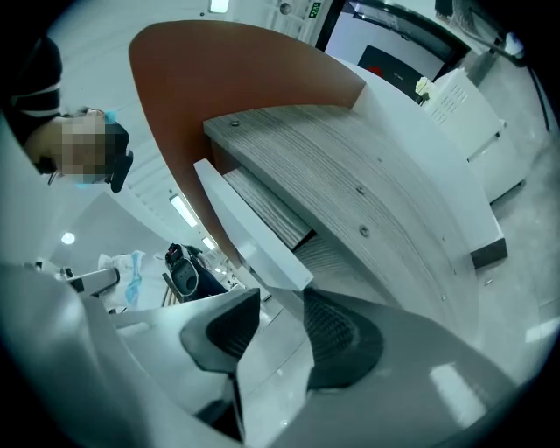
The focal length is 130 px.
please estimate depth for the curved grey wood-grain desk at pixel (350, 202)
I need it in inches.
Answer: 3.3 inches, roughly.
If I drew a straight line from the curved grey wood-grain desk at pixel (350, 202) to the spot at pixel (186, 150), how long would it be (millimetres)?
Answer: Just about 148 millimetres.
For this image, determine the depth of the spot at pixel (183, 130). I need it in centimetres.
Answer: About 8.4 centimetres from the camera.
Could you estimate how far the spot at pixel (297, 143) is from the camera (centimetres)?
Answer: Around 10.0 centimetres.
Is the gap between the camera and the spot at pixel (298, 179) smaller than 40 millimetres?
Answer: no
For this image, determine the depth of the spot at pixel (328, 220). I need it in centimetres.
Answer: About 7.3 centimetres.
